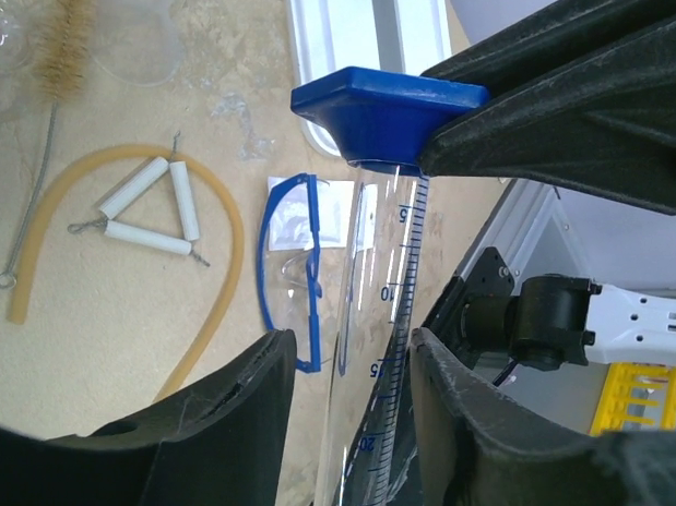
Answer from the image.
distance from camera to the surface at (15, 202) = 284 mm
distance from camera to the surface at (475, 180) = 575 mm
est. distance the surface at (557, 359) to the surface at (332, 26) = 367 mm
